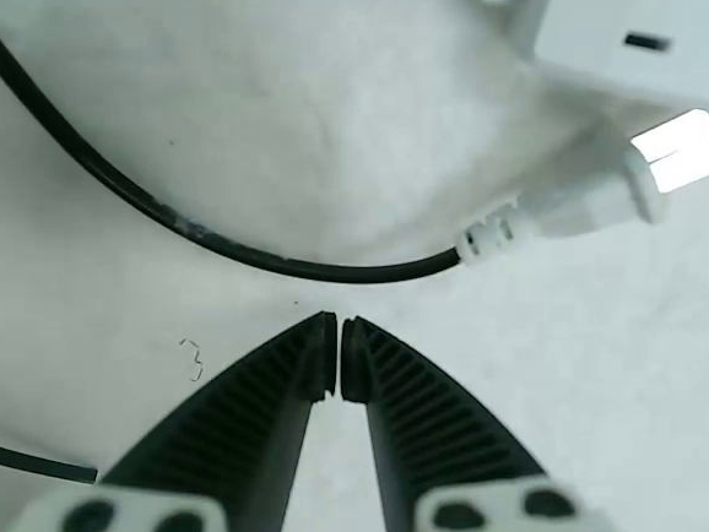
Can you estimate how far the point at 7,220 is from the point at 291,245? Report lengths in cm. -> About 7.0 cm, straight-line.
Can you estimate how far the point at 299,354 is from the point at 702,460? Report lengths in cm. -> About 13.5 cm, straight-line.
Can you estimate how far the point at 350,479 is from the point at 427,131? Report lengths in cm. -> About 12.3 cm, straight-line.
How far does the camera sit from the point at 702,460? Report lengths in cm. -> The depth is 16.8 cm.
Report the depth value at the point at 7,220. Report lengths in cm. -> Roughly 14.0 cm from the viewpoint.
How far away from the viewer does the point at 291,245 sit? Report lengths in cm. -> Roughly 13.9 cm from the viewpoint.
